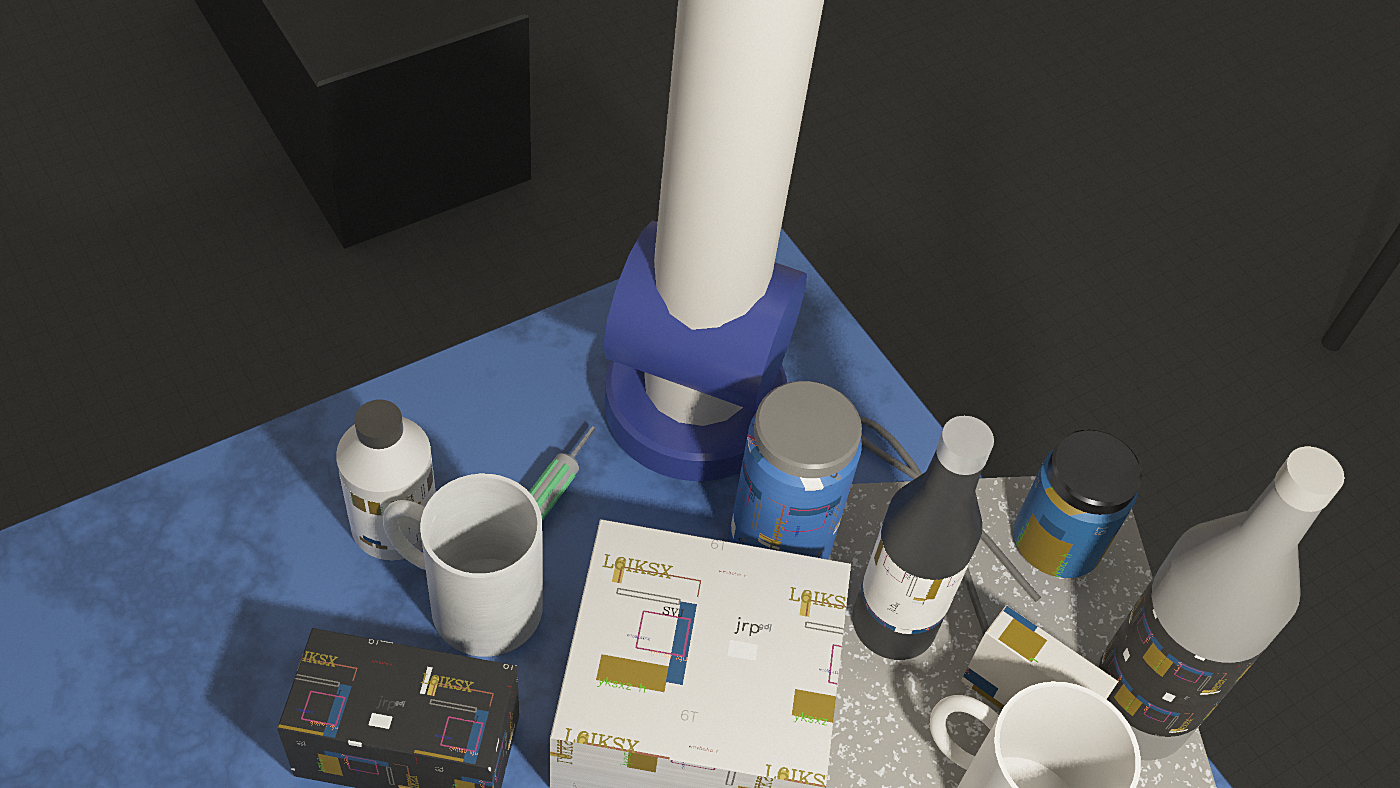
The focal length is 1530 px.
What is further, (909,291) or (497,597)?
(909,291)

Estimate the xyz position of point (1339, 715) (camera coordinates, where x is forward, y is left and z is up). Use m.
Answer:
(1.866, -0.780, -0.392)

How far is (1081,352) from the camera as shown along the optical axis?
2164mm

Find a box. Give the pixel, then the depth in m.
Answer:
[398,715], 0.920 m

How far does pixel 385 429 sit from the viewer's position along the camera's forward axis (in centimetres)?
97.4

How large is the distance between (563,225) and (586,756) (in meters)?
1.384

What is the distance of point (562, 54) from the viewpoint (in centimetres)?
243.3

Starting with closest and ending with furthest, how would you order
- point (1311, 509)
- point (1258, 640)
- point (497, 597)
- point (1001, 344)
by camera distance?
point (1311, 509), point (1258, 640), point (497, 597), point (1001, 344)

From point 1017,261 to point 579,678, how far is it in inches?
57.98

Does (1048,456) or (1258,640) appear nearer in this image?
(1258,640)

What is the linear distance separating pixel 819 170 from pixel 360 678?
1539 mm

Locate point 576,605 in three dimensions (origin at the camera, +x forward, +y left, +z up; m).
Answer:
(1.058, 0.085, -0.146)

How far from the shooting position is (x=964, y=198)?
2320 mm

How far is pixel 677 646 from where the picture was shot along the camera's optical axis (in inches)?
37.53

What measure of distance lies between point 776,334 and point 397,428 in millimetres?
255

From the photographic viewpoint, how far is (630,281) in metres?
1.027

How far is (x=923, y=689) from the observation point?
1040mm

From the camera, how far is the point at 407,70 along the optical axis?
6.468ft
